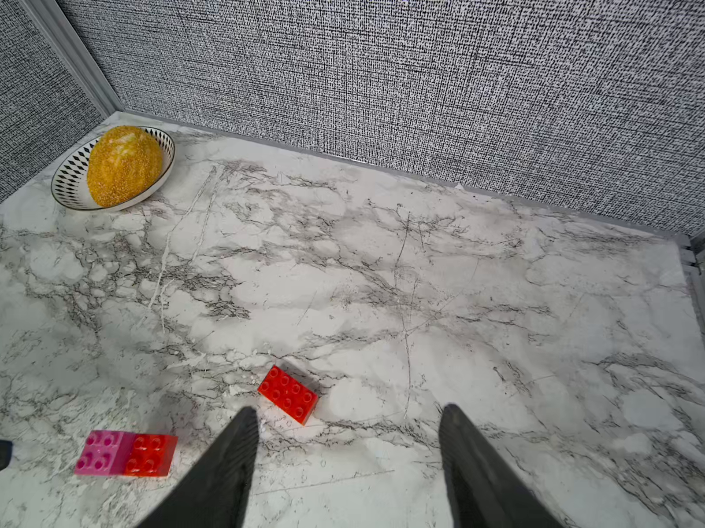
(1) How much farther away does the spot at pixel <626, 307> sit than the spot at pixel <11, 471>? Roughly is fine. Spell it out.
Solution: eight centimetres
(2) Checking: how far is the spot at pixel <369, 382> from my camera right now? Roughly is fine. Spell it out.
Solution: thirty-six centimetres
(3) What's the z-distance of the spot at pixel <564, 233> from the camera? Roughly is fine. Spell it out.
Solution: forty-seven centimetres
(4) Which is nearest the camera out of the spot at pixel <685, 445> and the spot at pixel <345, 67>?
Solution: the spot at pixel <685, 445>
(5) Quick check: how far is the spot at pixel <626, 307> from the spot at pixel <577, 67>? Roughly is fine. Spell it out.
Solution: thirty centimetres
